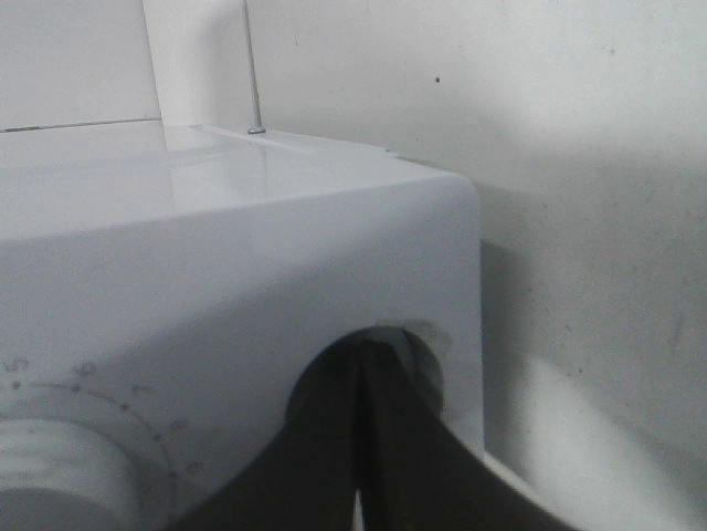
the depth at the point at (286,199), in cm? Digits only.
9.7

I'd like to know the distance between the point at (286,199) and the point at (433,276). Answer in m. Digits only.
0.034

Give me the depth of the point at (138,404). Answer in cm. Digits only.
9.0

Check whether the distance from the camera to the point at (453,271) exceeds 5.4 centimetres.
yes

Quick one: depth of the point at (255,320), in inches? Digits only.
3.8

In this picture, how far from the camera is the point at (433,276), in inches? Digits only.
4.4

